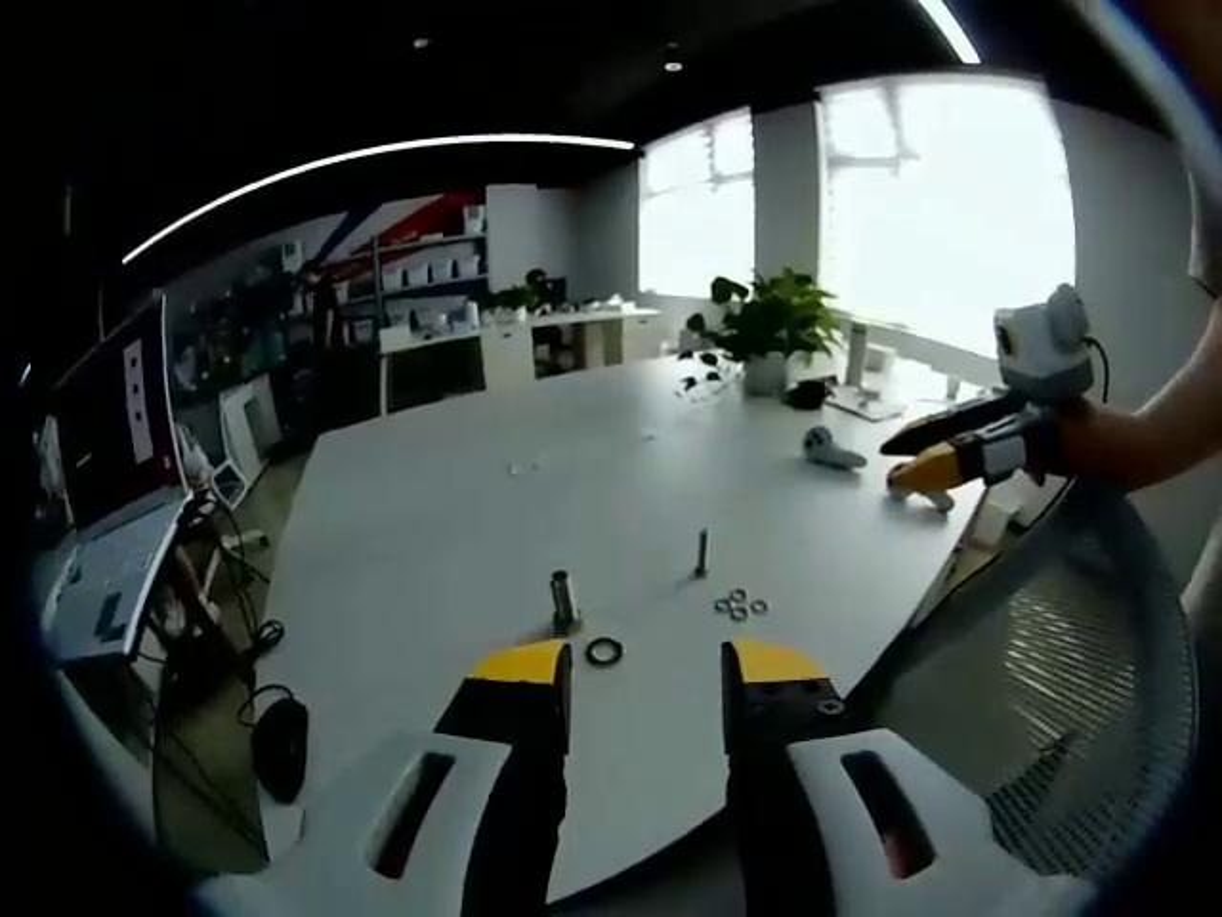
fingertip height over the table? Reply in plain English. The tips are 203 millimeters up.
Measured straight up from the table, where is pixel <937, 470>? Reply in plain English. Its height is 211 millimeters.
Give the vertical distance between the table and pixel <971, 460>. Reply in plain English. It's 221 millimeters up.
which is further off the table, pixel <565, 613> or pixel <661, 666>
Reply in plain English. Pixel <565, 613> is higher.
